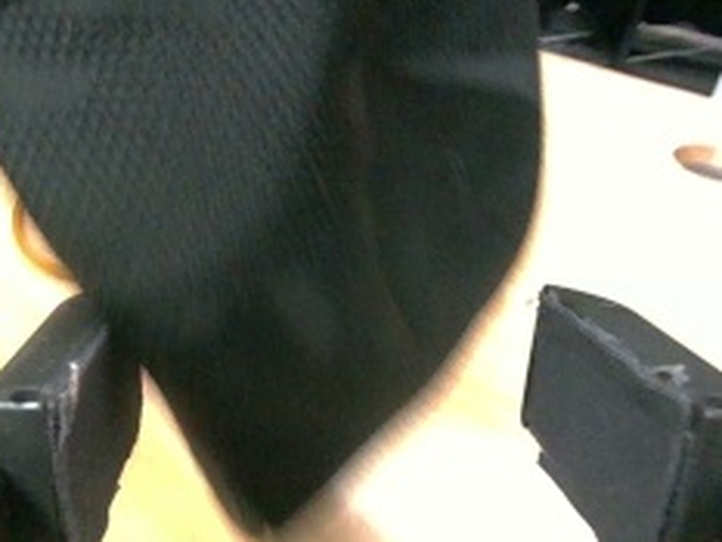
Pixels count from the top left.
- farther from camera: the surface at 35,131 than the surface at 574,264?
- No
- From where this photo was taken, how far away is the cap located at 280,134? A rough figure will do.
- 10cm
- Along the viewing direction, how far away is the surface at 711,351? A rough figure will do.
- 34cm
- Looking at this photo, what's the depth of the surface at 720,441? A rough figure will do.
- 7cm
